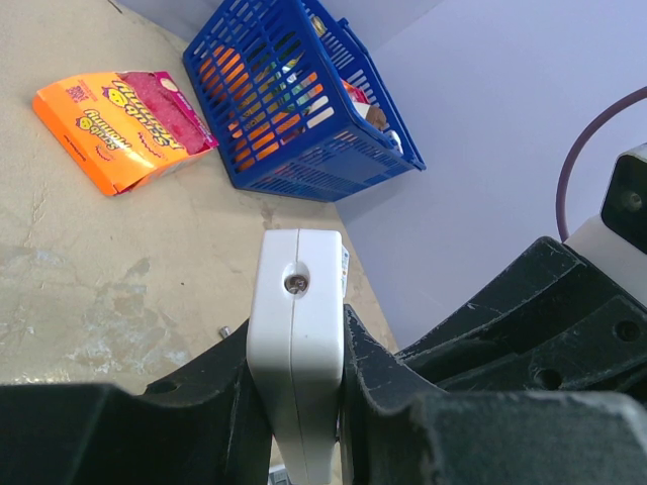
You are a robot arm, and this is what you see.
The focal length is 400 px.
Pixel [271, 54] is how far from the camera? Roughly is fine. Answer in a sentence.
Along the camera's viewing axis, pixel [271, 54] is 501 mm out.
For this image, determine the depth of pixel [314, 396]. Roughly is fine. Answer in a sentence.
The depth at pixel [314, 396] is 89 mm.
Depth check: is pixel [502, 375] in front of pixel [378, 148] from the camera's point of view? (Y/N)
Y
From where this photo was taken, how far away is pixel [598, 302]? Roughly is fine. Answer in a sentence.
The distance from the camera to pixel [598, 302] is 161 mm.
What's the camera's distance to pixel [256, 247]? Roughly is fine. Answer in a sentence.
Seen from the camera, pixel [256, 247] lies at a depth of 536 mm.
